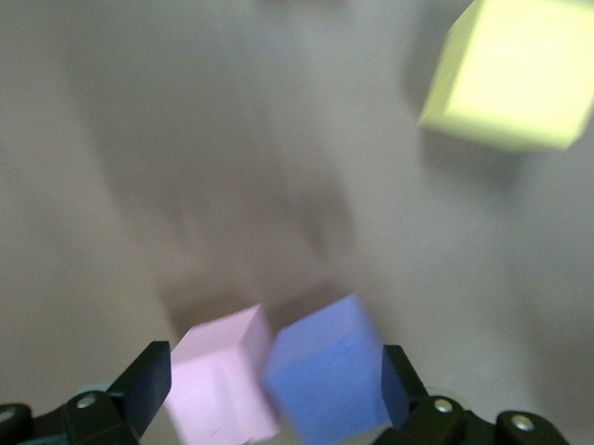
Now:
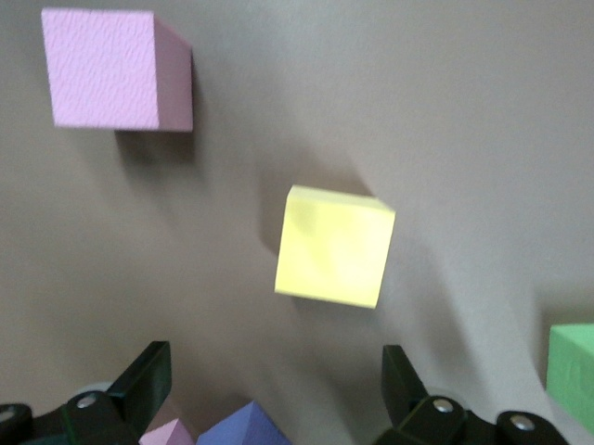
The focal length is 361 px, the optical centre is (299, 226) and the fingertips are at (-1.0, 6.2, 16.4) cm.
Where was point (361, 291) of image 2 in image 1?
[562, 117]
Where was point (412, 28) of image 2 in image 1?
out of view
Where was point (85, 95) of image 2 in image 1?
out of view
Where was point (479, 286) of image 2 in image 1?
out of view
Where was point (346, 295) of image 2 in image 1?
[540, 120]
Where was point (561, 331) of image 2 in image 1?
out of view
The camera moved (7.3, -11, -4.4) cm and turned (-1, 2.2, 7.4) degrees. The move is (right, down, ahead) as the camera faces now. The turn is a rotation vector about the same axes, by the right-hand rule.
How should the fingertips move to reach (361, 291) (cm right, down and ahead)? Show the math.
Match in image 1: (562, 117)
Lens distortion: small
With the camera's turn undone = (562, 117) rotated by (1, -2.2, -7.4) degrees = (527, 82)
Shift in y = 82 − 291 = -209 px
Pixels from centre = 82 − 226 = -144 px
Depth = (focal length × move down − pixels from centre × move ahead) ÷ shift = (361 × (-11) − (-144) × (-4.4)) ÷ (-209) = (-3971 − 633.6) ÷ (-209) = -4604.6 ÷ (-209) = 22.0 cm
Right of the camera = (x − centre x) × depth ÷ focal length = (361 − 299) × 22.0 ÷ 361 = 3.8 cm
Down from the camera = (y − centre y) × depth ÷ focal length = (291 − 226) × 22.0 ÷ 361 = 4.0 cm
From the fingertips = (right, down, depth) − fingertips = (3.8, 4.0, 22.0) − (-1.0, 6.2, 16.4) = (4.8, -2.2, 5.6) cm
Between the fingers? no
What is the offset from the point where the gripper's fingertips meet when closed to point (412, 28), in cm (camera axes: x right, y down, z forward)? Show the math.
Match in image 1: out of view, so can't triangulate
Depth ≈ 24.3 cm
Right of the camera ≈ 7.7 cm
Down from the camera ≈ -13.5 cm
From the fingertips = (right, down, depth) − fingertips = (7.7, -13.5, 24.3) − (-1.0, 6.2, 16.4) = (8.7, -19.7, 7.9) cm
Between the fingers? no
